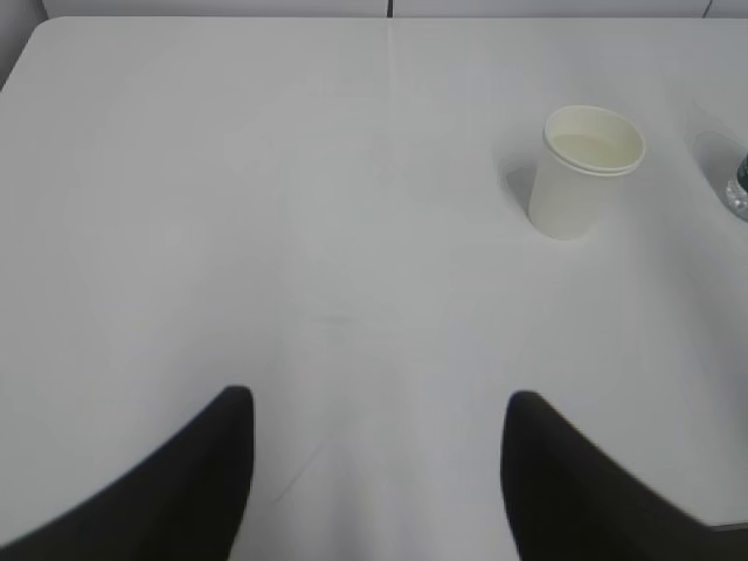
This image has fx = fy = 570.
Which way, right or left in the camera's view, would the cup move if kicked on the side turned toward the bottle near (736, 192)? Left
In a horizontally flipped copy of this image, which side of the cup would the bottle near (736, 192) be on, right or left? Left
